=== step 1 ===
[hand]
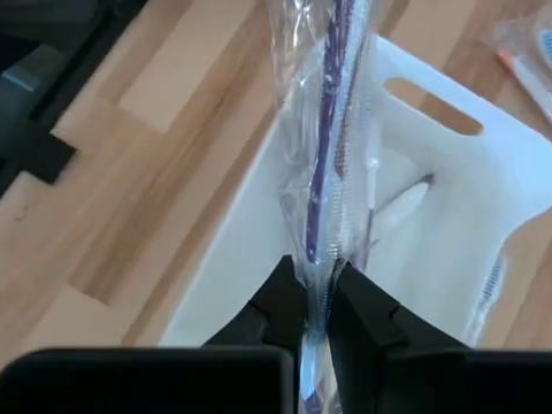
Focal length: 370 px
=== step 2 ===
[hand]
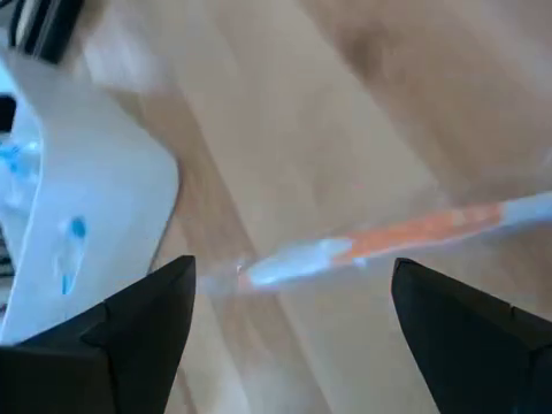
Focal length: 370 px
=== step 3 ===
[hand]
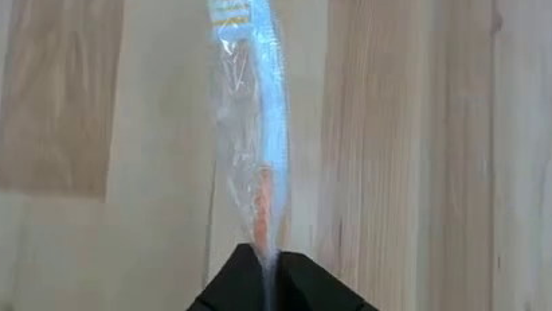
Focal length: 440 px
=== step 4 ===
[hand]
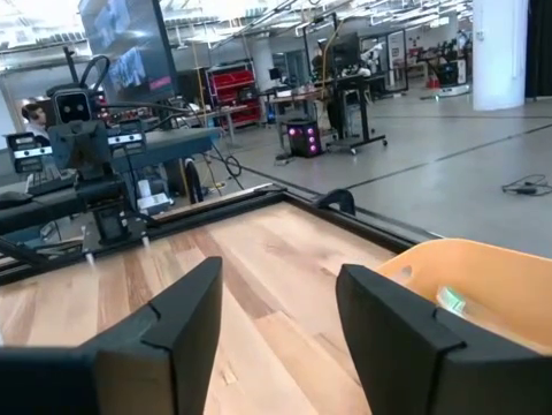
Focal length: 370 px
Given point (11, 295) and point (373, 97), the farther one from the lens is point (373, 97).
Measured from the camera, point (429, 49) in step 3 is twenty centimetres away.
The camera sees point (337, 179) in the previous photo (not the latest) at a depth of nineteen centimetres.
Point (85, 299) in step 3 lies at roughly sixteen centimetres from the camera.
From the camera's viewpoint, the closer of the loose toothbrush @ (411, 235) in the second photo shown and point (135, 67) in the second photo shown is the loose toothbrush @ (411, 235) in the second photo shown.
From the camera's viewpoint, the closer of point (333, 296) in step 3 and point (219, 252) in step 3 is point (333, 296) in step 3.
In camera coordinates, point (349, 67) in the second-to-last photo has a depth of twenty centimetres.
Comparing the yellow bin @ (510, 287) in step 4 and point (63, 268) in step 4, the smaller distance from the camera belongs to the yellow bin @ (510, 287) in step 4.
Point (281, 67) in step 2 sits nineteen centimetres from the camera.
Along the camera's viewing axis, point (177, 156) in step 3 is eighteen centimetres out.
